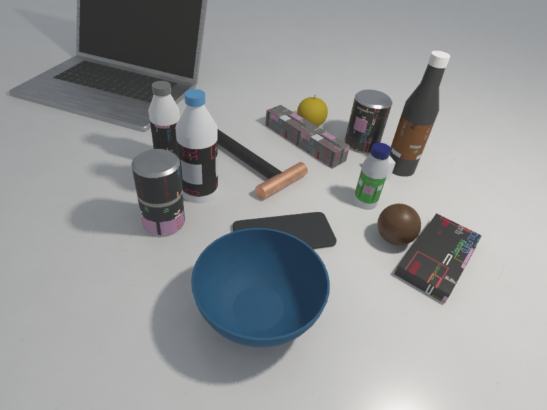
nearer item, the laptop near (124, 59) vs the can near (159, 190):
The can
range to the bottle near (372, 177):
67 centimetres
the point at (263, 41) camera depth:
126 centimetres
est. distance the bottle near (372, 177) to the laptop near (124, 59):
72 centimetres
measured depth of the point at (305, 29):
137 centimetres
